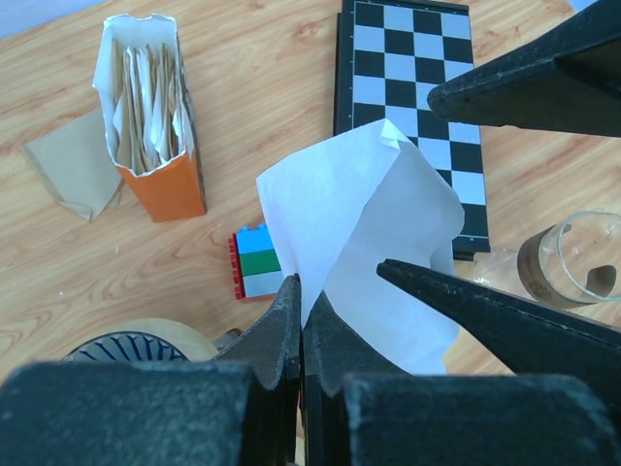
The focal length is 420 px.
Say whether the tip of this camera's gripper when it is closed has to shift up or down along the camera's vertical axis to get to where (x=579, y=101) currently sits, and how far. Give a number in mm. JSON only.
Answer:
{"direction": "up", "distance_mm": 50}

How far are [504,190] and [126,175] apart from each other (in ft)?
1.320

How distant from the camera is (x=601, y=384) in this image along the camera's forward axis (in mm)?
68

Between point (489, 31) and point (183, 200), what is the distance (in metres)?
0.463

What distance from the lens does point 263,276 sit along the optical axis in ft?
1.225

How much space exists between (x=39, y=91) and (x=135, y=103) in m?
0.206

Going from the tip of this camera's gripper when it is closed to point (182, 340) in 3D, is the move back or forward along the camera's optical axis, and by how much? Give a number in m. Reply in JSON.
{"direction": "forward", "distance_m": 0.144}

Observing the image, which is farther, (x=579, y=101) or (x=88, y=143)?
(x=88, y=143)

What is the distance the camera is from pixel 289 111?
0.488 m

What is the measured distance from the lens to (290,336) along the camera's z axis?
3.66 inches

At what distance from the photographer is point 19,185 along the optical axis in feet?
1.396

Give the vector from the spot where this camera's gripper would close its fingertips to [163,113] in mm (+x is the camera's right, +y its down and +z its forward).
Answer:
(-115, -115, 186)

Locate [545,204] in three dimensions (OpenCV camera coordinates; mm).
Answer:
(274, -33, 489)

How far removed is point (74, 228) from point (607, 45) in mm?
450

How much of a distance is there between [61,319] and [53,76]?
0.906ft

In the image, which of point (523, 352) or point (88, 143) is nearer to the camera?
point (523, 352)

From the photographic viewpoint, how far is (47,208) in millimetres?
422

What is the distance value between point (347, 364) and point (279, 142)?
0.419 m

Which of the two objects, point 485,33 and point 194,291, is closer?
point 194,291

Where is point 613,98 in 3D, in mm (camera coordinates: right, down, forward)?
(68, -30, 95)

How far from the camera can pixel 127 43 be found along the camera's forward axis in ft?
1.162

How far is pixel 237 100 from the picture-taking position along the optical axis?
0.485 meters

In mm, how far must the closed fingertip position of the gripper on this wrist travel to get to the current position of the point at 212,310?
282

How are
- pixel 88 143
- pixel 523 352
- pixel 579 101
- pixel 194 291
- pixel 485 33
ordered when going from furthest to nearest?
pixel 485 33
pixel 88 143
pixel 194 291
pixel 579 101
pixel 523 352

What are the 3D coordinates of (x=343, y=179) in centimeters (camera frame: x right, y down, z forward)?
(0.9, -1.5, 11.9)

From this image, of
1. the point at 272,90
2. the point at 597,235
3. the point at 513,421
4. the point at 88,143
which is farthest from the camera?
the point at 272,90

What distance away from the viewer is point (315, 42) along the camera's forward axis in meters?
0.523
